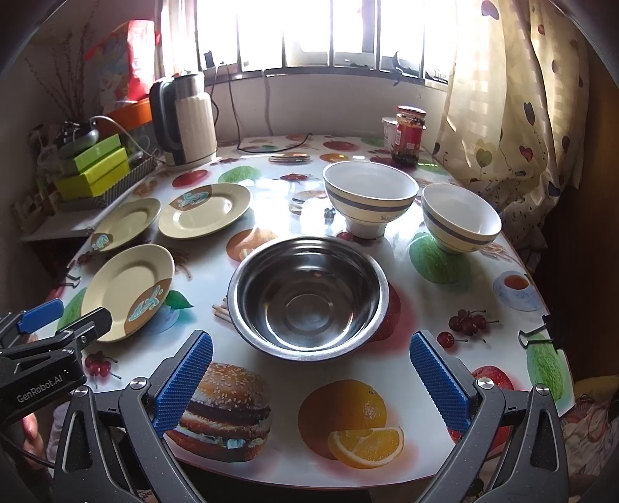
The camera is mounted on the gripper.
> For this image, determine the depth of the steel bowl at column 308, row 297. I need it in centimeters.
Approximately 22 cm.
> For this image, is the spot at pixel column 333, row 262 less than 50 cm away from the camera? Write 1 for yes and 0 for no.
1
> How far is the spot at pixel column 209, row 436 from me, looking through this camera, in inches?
About 5 in from the camera.
